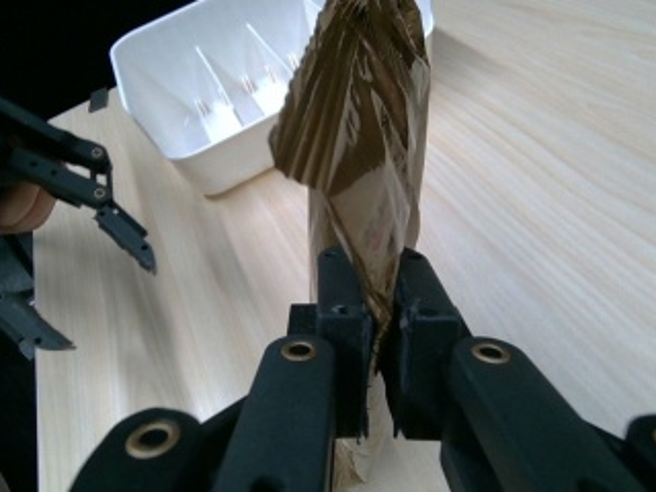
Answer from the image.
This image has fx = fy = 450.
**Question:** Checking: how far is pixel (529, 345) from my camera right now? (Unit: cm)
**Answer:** Roughly 22.2 centimeters from the viewpoint.

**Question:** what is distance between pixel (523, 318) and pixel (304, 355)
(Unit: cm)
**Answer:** 19.3 centimeters or so.

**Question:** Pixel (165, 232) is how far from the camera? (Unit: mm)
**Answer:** The camera is 348 millimeters from pixel (165, 232).

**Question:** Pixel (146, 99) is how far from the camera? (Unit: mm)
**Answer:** The depth is 376 millimeters.

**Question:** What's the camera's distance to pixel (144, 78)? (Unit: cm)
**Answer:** I'd say 38.3 centimeters.

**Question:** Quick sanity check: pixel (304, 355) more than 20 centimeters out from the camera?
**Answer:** Nope

